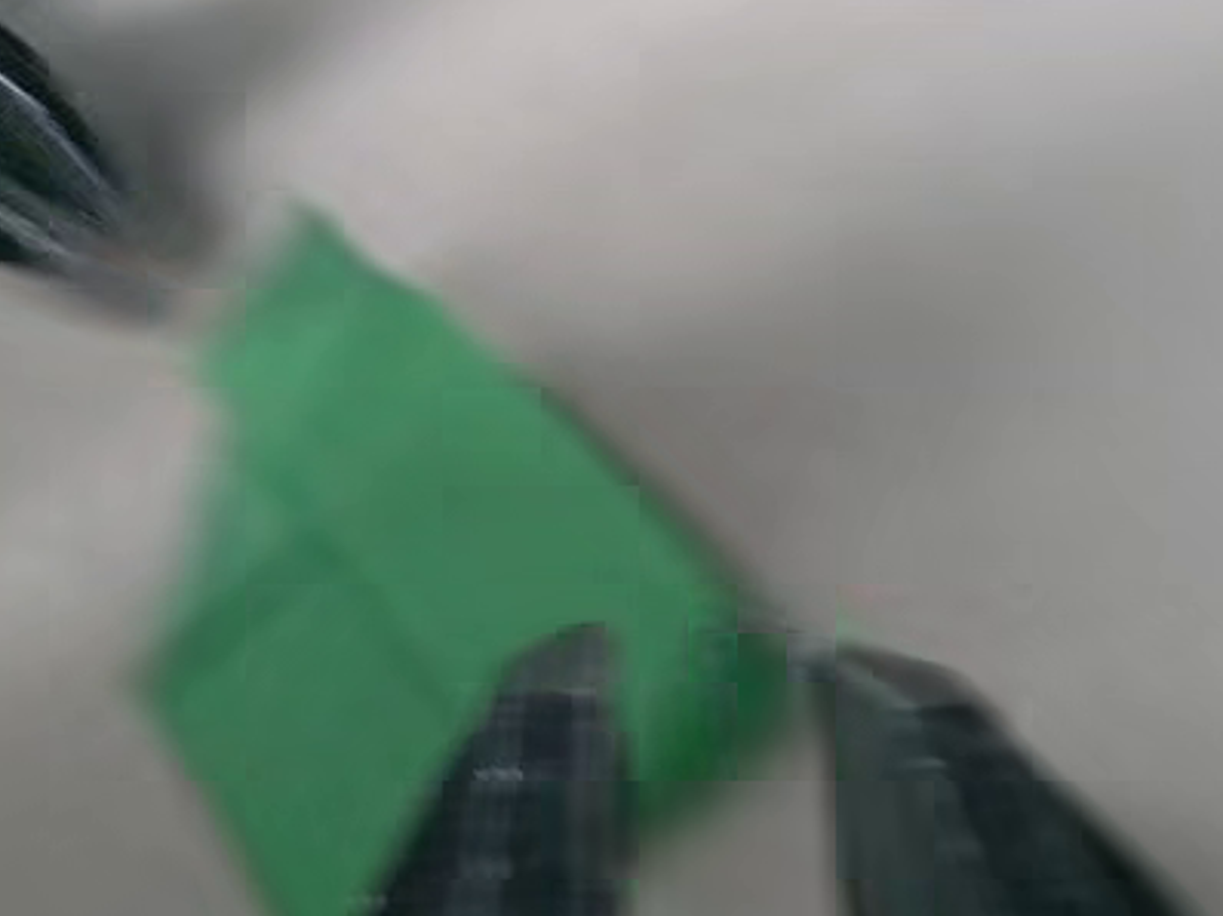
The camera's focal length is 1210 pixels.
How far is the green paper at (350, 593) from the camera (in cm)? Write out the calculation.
Real size: about 7.7 cm
Edges: (151, 703), (603, 455)
Size in the image = sqrt((603 - 151)^2 + (703 - 455)^2) = 516 px
Depth = focal length * real size / size in the image = 1210 * 7.7 / 516 = 18.1 cm
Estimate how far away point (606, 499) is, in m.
0.163
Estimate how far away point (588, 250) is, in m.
0.192
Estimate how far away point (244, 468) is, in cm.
19.3
